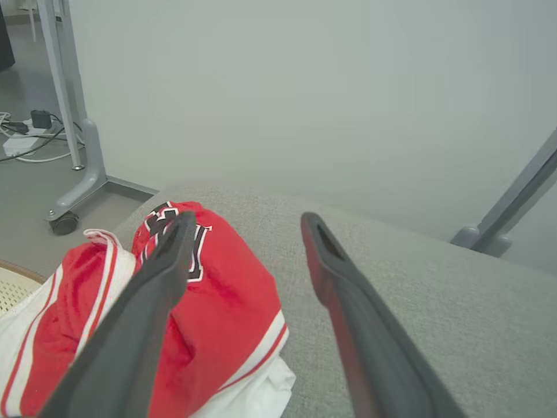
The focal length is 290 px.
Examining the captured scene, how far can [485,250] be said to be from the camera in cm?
68.7

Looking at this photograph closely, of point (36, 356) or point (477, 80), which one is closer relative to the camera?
point (36, 356)

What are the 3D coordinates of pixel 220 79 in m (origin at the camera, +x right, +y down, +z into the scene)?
(-0.120, -0.269, 0.573)

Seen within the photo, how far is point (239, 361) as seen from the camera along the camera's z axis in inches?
6.53

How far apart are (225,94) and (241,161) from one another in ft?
0.516

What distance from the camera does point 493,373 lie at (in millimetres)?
238

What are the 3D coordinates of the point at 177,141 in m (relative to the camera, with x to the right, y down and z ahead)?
(-0.255, -0.170, 0.690)

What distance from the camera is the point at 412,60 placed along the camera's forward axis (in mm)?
488

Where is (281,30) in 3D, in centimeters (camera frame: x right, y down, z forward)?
(0.5, -32.3, 49.9)

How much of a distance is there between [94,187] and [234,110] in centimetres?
49.9

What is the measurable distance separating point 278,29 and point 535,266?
2.558 feet

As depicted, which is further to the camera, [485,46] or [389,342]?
[485,46]

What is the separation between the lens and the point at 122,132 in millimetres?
712

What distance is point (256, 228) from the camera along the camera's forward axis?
1.092 ft

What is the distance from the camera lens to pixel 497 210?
618mm

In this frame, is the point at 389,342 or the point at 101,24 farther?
the point at 101,24

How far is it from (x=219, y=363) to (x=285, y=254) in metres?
0.155

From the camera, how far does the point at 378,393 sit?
5.6 cm

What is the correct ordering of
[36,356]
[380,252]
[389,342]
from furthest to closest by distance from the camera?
[380,252]
[36,356]
[389,342]

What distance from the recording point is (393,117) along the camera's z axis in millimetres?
548

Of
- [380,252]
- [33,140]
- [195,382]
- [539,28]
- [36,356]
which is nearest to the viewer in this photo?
[195,382]

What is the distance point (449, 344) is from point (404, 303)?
0.156ft

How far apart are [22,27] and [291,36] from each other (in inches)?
108.80
